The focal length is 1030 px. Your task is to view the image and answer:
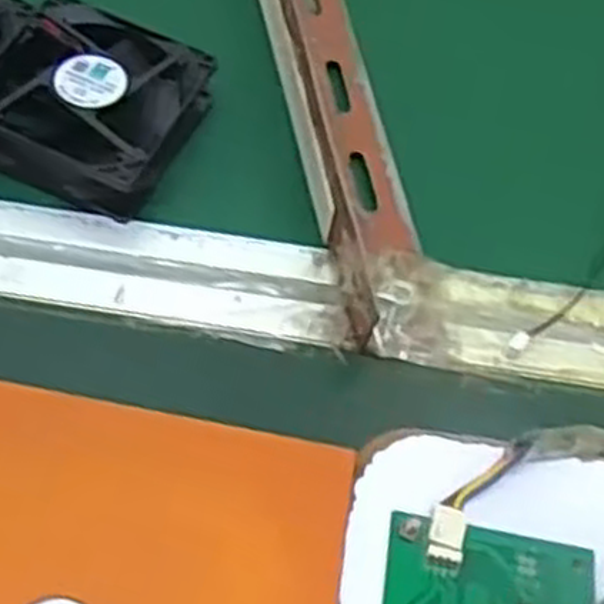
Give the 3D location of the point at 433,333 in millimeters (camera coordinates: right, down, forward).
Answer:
(49, 12, 396)

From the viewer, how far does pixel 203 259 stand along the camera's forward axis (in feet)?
1.305

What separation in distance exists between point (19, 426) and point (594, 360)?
0.213 metres

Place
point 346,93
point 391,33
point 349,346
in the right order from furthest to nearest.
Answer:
point 391,33
point 346,93
point 349,346

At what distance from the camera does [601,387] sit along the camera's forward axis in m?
0.397

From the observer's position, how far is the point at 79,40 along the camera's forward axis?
1.369 feet

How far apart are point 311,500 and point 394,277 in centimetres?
9.8

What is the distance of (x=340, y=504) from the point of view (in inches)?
13.54

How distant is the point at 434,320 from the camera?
39.8cm

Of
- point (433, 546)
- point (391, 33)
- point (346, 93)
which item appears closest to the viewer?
point (433, 546)

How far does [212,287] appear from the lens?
15.47 inches

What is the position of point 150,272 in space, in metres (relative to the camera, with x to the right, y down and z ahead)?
(-0.058, -0.012, 0.392)

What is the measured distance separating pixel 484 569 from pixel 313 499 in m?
0.058

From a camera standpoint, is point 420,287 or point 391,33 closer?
point 420,287

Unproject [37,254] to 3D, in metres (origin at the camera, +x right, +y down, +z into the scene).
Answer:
(-0.102, -0.018, 0.390)

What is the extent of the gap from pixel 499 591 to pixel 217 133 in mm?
380

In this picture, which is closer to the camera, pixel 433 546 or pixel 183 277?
pixel 433 546

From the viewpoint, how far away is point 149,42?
16.86 inches

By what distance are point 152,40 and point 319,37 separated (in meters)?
0.078

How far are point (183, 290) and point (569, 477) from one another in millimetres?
152

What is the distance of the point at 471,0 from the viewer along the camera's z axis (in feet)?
1.775

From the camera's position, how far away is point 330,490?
1.136 ft

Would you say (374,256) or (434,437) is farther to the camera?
(374,256)
